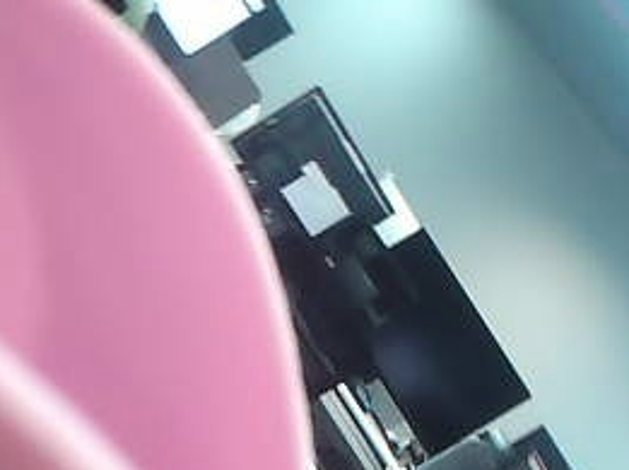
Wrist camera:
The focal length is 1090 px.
- Say which is nearer to the lens: the surface at (569, 1) or the surface at (357, 403).
- The surface at (357, 403)
- What's farther from the viewpoint: the surface at (287, 201) or the surface at (582, 427)?
- The surface at (582, 427)
- the surface at (598, 451) vs the surface at (278, 174), which is further away
- The surface at (598, 451)
